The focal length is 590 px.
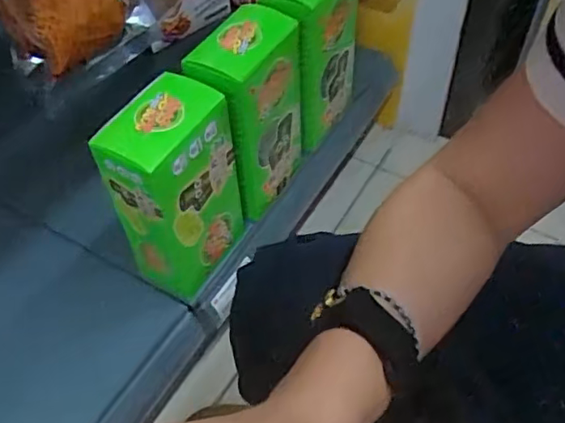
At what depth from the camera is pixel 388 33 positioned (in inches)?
37.00

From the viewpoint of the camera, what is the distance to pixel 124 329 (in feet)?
2.724

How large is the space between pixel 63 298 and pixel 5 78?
0.293m

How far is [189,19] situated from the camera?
39.32 inches

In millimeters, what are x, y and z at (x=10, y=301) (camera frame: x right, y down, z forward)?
(-350, 116, 755)

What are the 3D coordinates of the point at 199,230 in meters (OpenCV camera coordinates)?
(-0.091, 0.020, 0.647)

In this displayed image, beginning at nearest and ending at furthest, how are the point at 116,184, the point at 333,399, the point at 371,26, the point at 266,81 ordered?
the point at 333,399, the point at 116,184, the point at 266,81, the point at 371,26

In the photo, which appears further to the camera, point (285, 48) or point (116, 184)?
point (285, 48)

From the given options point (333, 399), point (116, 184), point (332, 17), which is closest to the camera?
point (333, 399)

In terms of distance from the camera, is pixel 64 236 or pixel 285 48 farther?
pixel 64 236

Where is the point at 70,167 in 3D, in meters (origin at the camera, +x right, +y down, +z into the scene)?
(-0.274, -0.058, 0.755)

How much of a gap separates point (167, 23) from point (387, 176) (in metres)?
0.459

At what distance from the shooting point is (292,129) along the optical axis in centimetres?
75.5

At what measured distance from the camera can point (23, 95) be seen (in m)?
0.675

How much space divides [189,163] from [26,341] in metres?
0.384

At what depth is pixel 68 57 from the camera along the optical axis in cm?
61.4

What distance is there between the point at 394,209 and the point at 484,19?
0.676 m

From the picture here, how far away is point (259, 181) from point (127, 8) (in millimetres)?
253

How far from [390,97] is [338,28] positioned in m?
0.282

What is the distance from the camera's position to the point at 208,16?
103.9cm

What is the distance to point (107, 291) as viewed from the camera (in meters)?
0.799

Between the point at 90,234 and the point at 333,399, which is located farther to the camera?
the point at 90,234

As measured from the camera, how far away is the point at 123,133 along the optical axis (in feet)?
1.798
